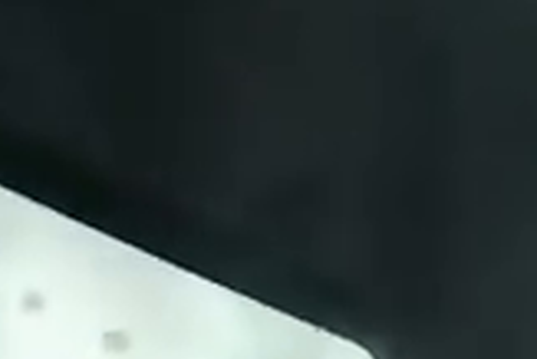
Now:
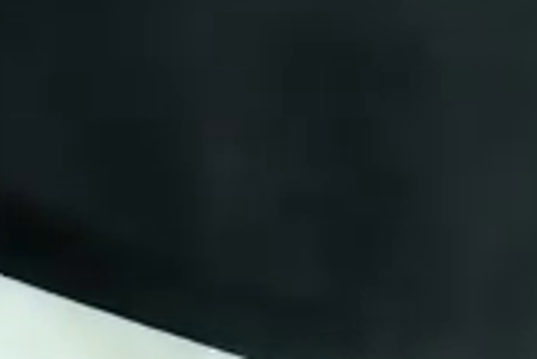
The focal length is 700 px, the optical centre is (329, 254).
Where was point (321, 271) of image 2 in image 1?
[338, 239]
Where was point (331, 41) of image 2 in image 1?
[361, 43]
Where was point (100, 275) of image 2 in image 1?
[146, 223]
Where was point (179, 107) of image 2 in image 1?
[226, 89]
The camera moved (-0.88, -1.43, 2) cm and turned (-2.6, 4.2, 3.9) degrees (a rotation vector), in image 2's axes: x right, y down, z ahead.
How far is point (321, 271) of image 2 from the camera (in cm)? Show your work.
In image 1: (338, 239)
Lens distortion: small
Corrected for the turn = (338, 239) rotated by (2.6, -4.2, -3.9) degrees = (285, 208)
Disparity in y = 208 - 271 = -63 px
Pixels from centre = 208 - 254 = -46 px
Depth = (focal length * move down - pixels from centre * move ahead) / disparity = (700 * (-1.43) - (-46) * 2) / (-63) = (-1001 - (-92)) / (-63) = -909 / (-63) = 14.4 cm
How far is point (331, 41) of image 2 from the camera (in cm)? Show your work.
In image 1: (361, 43)
Lens distortion: too large to triangulate
Estimated depth: about 15.2 cm
